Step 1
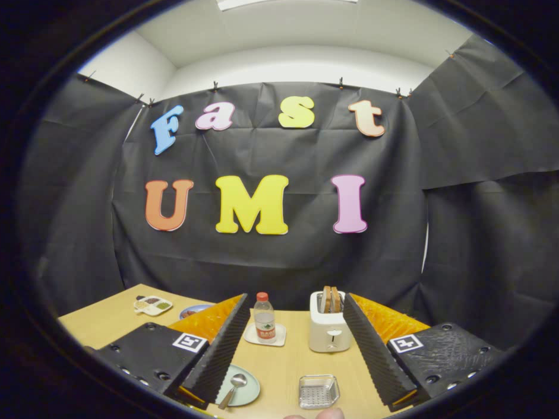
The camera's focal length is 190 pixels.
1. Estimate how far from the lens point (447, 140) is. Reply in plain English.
The photo places point (447, 140) at a depth of 51.5 cm.
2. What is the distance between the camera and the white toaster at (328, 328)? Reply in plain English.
The distance between the camera and the white toaster at (328, 328) comes out to 37.0 cm.
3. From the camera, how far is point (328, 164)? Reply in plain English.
In camera coordinates, point (328, 164) has a depth of 81.7 cm.
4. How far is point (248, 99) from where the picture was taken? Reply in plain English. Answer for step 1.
Along the camera's viewing axis, point (248, 99) is 87.2 cm out.
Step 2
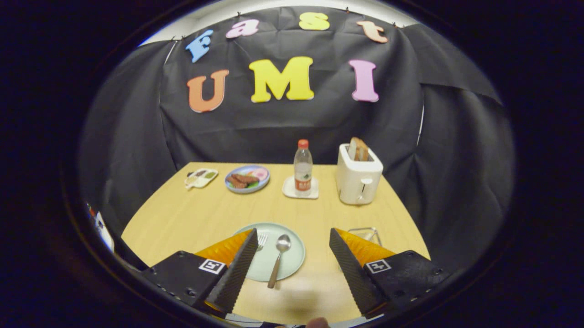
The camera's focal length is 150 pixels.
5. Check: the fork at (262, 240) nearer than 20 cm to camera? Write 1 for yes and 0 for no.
0
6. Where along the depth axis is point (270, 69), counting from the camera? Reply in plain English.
In this image, the depth of point (270, 69) is roughly 59.0 cm.
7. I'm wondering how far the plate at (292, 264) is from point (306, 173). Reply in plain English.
The segment joining point (306, 173) and the plate at (292, 264) has a length of 31.5 cm.
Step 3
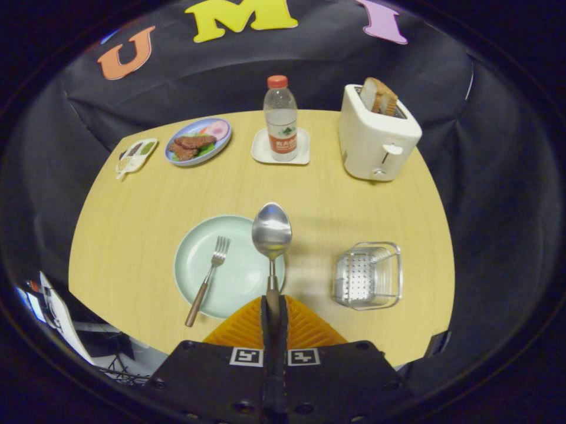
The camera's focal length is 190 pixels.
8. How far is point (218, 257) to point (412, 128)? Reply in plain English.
A straight line from point (218, 257) to point (412, 128) would be 43.1 cm long.
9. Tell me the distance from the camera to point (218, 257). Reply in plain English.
Looking through the camera, point (218, 257) is about 31.8 cm away.
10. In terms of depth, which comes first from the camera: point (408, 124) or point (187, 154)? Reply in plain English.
Of point (408, 124) and point (187, 154), nearest the camera position is point (408, 124).
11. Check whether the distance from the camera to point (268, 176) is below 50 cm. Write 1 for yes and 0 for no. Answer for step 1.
0
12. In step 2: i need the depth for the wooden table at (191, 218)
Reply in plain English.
Measured from the camera, the wooden table at (191, 218) is 39.0 cm away.
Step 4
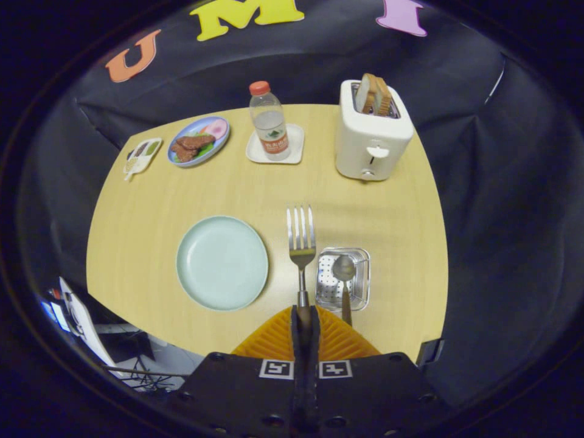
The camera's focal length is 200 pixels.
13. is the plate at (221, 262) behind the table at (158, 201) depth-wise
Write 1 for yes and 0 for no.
0
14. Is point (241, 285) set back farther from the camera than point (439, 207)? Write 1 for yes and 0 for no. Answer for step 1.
1
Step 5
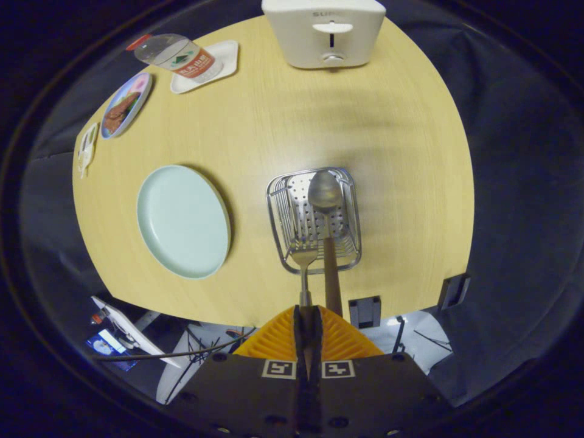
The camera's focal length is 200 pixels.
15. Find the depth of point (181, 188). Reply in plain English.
In this image, the depth of point (181, 188) is roughly 27.2 cm.
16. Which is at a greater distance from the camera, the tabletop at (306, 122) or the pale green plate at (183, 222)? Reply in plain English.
Of the tabletop at (306, 122) and the pale green plate at (183, 222), the one farther from the camera is the pale green plate.
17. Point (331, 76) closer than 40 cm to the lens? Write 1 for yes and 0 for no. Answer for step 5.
1
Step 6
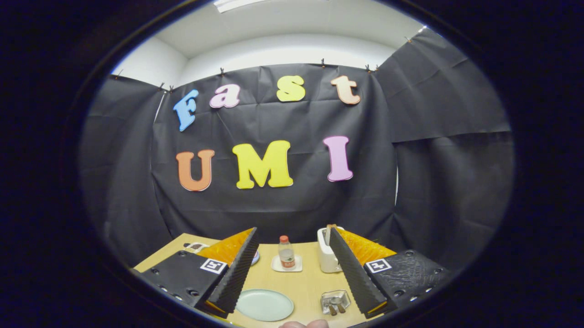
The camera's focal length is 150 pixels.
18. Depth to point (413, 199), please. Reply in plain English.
From where the picture was taken, point (413, 199) is about 61.2 cm away.
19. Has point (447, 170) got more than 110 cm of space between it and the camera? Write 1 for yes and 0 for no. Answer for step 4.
0
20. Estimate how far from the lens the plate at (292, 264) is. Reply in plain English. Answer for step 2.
The camera is separated from the plate at (292, 264) by 26.9 cm.
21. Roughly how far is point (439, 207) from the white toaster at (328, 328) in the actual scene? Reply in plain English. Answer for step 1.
The vector from point (439, 207) to the white toaster at (328, 328) has a length of 72.3 cm.
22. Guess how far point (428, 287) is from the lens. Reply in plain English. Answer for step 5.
Relative to the camera, point (428, 287) sits at a depth of 26.1 cm.
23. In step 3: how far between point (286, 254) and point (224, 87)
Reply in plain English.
A straight line from point (286, 254) to point (224, 87) would be 65.7 cm long.
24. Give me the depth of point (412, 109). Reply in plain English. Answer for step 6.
The depth of point (412, 109) is 53.8 cm.
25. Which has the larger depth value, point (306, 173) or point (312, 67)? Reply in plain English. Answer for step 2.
Of point (306, 173) and point (312, 67), the more distant from the viewpoint is point (312, 67).
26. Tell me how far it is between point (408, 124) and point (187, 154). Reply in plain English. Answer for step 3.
The Euclidean distance from point (408, 124) to point (187, 154) measures 49.7 cm.
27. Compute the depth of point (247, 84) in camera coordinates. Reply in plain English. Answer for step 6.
The z-distance from the camera to point (247, 84) is 76.6 cm.
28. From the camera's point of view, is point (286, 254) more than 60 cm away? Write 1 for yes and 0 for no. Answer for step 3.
0
